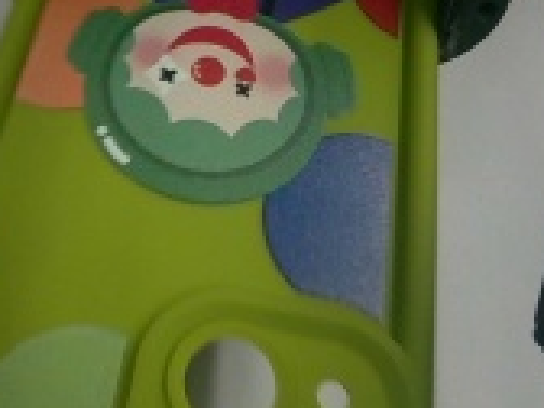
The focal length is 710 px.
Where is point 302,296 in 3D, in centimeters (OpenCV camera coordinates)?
(0.4, 1.3, 10.4)

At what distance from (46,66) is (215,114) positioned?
3.0cm

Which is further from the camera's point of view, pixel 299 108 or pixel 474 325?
pixel 474 325

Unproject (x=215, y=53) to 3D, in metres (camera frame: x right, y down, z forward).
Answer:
(-0.010, -0.026, 0.119)

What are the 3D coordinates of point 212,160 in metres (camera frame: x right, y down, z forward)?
(-0.010, -0.007, 0.111)

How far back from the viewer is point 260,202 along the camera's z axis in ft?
0.361

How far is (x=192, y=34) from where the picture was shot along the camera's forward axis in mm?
120

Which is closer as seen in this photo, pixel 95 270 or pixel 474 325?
pixel 95 270

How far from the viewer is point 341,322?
10.3cm

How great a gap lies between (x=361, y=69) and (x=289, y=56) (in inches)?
0.48

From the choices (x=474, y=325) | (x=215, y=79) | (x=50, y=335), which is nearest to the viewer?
(x=50, y=335)

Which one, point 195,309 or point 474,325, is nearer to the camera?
point 195,309

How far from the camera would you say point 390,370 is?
0.336ft

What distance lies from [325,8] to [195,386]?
6.9 centimetres

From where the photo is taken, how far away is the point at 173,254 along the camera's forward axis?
104 mm

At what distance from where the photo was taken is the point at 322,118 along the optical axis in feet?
0.386

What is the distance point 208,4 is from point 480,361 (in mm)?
114

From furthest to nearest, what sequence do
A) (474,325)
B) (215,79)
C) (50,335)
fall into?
1. (474,325)
2. (215,79)
3. (50,335)

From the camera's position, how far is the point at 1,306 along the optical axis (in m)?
0.097

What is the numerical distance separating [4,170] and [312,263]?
4.9 centimetres

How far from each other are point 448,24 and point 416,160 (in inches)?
1.11

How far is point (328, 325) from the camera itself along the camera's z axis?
103 millimetres

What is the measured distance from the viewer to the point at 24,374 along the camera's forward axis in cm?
9.4
